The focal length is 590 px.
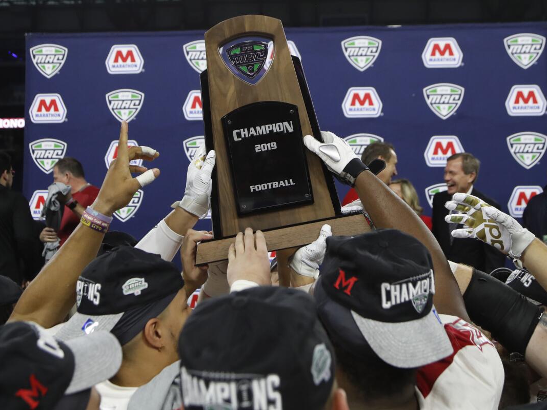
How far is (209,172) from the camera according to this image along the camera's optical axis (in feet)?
6.05

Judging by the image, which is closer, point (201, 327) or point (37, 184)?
point (201, 327)

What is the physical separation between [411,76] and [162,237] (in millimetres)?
3328

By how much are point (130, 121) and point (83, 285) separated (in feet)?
11.6

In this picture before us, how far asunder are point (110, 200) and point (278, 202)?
21.2 inches

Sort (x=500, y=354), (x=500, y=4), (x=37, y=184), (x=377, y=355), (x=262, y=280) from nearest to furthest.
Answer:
(x=377, y=355) < (x=262, y=280) < (x=500, y=354) < (x=37, y=184) < (x=500, y=4)

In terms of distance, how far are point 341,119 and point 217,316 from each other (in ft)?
12.9

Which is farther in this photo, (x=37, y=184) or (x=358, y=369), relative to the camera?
(x=37, y=184)

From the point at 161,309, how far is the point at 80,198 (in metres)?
2.81

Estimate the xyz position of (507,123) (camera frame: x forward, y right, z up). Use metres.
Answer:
(4.59, 1.82, 0.63)

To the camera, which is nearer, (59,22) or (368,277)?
(368,277)

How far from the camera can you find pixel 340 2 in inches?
427

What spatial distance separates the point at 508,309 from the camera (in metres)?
1.50

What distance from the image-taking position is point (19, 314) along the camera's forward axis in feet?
4.96

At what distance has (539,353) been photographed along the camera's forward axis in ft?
4.69

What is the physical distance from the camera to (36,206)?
4.60 m

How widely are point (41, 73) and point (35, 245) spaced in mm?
1639

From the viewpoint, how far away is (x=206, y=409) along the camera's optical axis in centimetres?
73

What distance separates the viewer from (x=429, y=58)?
4646 mm

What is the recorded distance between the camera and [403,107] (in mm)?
4628

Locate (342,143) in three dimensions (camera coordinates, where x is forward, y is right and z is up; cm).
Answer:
(182, 21, 19)

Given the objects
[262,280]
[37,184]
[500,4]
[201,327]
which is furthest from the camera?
[500,4]

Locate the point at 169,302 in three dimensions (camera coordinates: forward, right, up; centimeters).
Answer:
(137, -24, -23)
